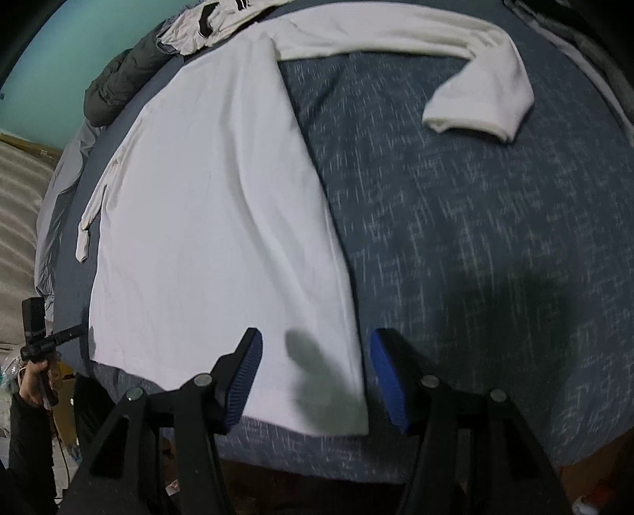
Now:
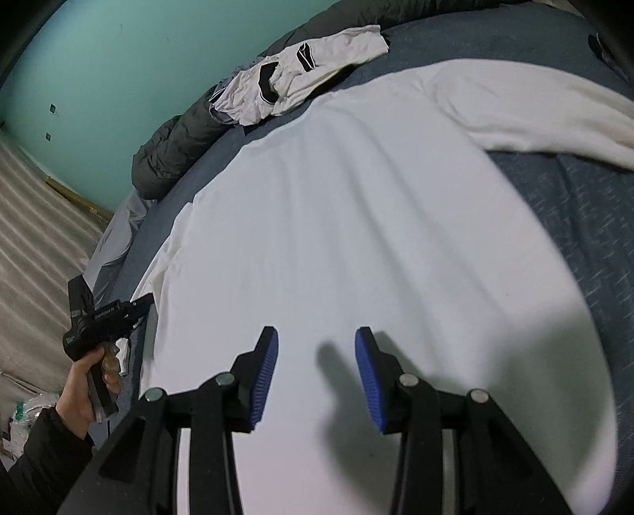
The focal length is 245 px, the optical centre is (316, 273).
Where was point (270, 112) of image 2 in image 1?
[204, 44]
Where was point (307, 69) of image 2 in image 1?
[240, 9]
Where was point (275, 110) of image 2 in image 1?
[208, 42]
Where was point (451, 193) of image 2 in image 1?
[271, 82]
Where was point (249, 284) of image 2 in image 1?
[171, 147]
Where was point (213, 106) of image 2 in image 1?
[160, 40]
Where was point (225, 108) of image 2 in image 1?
[170, 41]
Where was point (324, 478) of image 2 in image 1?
[188, 218]
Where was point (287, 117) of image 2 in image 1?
[215, 47]
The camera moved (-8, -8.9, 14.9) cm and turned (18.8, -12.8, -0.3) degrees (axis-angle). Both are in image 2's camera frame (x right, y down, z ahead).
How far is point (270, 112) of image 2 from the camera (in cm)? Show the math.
Same point in image 1: (204, 44)
Lens distortion: too large to triangulate
Depth by eye ≈ 44.8 cm
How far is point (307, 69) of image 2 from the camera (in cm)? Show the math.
Same point in image 1: (240, 9)
Lens distortion: too large to triangulate
Depth by eye ≈ 42.4 cm
